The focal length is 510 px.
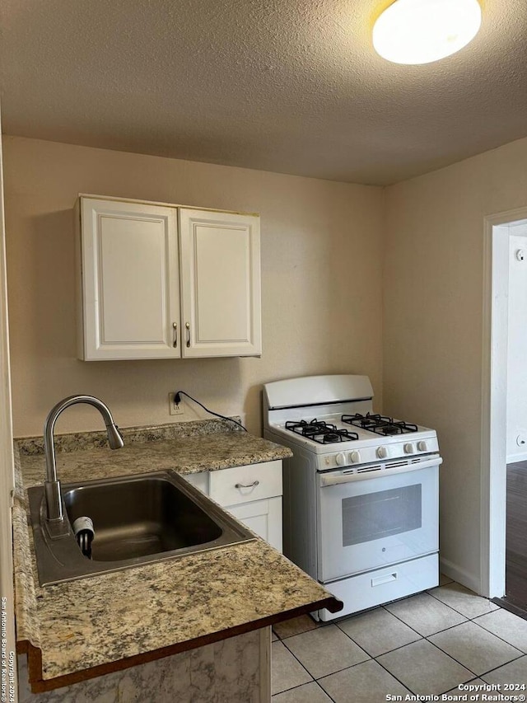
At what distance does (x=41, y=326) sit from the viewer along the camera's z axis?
2459 millimetres

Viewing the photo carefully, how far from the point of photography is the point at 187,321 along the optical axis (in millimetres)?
2453

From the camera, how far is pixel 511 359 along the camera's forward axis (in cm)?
510

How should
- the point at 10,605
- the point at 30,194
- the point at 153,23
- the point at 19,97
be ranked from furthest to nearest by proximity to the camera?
the point at 30,194
the point at 19,97
the point at 153,23
the point at 10,605

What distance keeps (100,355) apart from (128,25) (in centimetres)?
131

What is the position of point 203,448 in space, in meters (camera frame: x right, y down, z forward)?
(-0.29, 0.48, 2.48)

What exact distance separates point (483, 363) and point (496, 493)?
2.29 ft

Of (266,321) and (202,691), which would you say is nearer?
(202,691)

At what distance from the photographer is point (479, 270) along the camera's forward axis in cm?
272

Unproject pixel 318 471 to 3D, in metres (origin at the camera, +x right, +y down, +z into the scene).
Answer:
(0.27, 0.58, 2.46)

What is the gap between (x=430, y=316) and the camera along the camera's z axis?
121 inches

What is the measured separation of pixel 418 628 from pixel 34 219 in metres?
2.71

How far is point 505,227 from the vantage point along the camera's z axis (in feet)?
8.71

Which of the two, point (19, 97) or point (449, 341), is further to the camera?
point (449, 341)

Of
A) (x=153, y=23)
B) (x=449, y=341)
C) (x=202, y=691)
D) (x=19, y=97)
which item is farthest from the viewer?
(x=449, y=341)

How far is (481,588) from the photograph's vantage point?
108 inches

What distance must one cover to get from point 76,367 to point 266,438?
3.70 ft

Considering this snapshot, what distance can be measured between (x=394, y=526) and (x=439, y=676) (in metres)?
0.69

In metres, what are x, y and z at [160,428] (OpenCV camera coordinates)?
(-0.55, 0.41, 2.70)

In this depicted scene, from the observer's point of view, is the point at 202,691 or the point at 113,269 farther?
the point at 113,269

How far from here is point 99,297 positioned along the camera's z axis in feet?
7.47

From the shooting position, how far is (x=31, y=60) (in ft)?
5.54

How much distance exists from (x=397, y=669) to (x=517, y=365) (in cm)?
378
